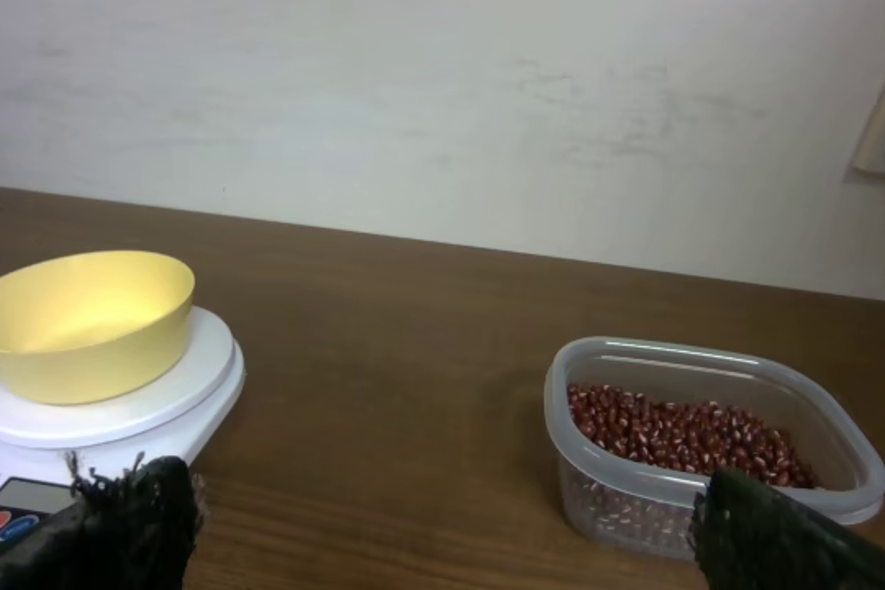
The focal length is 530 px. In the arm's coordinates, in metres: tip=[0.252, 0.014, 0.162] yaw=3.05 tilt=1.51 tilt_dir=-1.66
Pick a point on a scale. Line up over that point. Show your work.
Scale: at (4, 436)
Spot straight below the gripper: below the image
Gap right in the image ≈ -0.232 m
Gap up in the image ≈ 0.143 m
Image right, in the arm's axes = (cos(yaw), sin(yaw)) = (cos(3.05), sin(3.05)) = (-0.996, 0.091)
Image up, in the arm's axes = (-sin(yaw), cos(yaw)) = (-0.091, -0.996)
Move = gap right × image right + gap up × image up = -0.232 × (-0.996, 0.091) + 0.143 × (-0.091, -0.996) = (0.218, -0.164) m
New position = tip + move = (0.252, 0.014) + (0.218, -0.164) = (0.470, -0.150) m
Distance to move = √(0.218² + (-0.164)²) = 0.273 m
Lined up already (within 0.02 m)? 0.273 ≥ 0.02, so no
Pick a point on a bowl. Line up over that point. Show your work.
Bowl: at (72, 325)
Spot straight below the gripper: below the image
Gap right in the image ≈ -0.248 m
Gap up in the image ≈ 0.231 m
Image right, in the arm's axes = (cos(yaw), sin(yaw)) = (cos(3.05), sin(3.05)) = (-0.996, 0.091)
Image up, in the arm's axes = (-sin(yaw), cos(yaw)) = (-0.091, -0.996)
Move = gap right × image right + gap up × image up = -0.248 × (-0.996, 0.091) + 0.231 × (-0.091, -0.996) = (0.226, -0.253) m
New position = tip + move = (0.252, 0.014) + (0.226, -0.253) = (0.478, -0.239) m
Distance to move = √(0.226² + (-0.253)²) = 0.339 m
Lined up already (within 0.02 m)? 0.339 ≥ 0.02, so no
